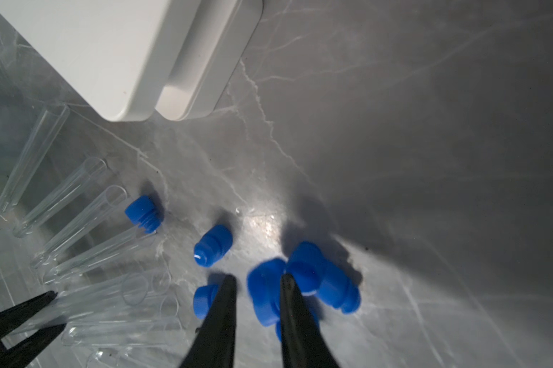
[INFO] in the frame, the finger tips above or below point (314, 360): above
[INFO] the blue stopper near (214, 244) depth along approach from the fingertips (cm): 3.0
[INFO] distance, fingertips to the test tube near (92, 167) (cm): 15.2
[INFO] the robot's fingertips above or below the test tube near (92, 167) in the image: below
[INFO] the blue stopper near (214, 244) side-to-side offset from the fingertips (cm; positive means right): -2.0
